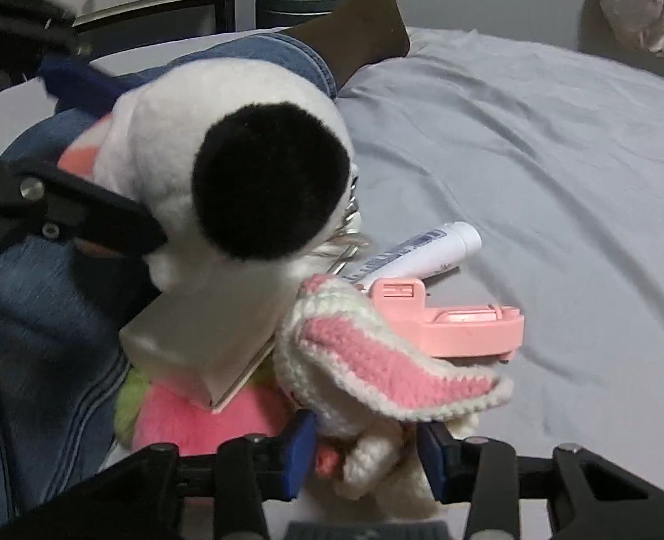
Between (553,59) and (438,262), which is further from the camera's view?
(553,59)

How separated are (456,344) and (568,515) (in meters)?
0.16

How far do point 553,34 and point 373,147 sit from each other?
1.61 meters

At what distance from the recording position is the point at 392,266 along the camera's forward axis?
0.24m

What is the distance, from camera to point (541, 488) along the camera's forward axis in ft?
0.25

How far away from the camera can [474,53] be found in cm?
53.8

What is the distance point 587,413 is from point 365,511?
6.17 inches

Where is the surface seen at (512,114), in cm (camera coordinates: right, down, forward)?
(19.8, -18.1, 43.2)

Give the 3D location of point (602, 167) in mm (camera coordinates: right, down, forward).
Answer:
(293, -122, 396)

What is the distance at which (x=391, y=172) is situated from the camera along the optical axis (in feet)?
1.15

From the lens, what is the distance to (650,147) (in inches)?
17.81

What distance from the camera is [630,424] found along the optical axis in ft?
0.73

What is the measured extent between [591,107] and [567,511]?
610 millimetres

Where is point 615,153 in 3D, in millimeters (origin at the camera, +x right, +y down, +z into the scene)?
(335, -152, 422)

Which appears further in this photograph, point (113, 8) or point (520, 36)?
point (520, 36)

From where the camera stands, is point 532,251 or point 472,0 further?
point 472,0

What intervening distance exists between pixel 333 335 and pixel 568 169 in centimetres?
36.4

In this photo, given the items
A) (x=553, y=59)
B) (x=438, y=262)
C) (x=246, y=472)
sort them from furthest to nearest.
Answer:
(x=553, y=59) → (x=438, y=262) → (x=246, y=472)

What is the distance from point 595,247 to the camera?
31.7 cm

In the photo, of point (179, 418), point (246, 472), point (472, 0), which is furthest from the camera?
point (472, 0)

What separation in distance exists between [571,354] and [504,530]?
24.5 centimetres

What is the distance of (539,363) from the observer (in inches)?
9.91

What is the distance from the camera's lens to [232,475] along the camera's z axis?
0.08 meters
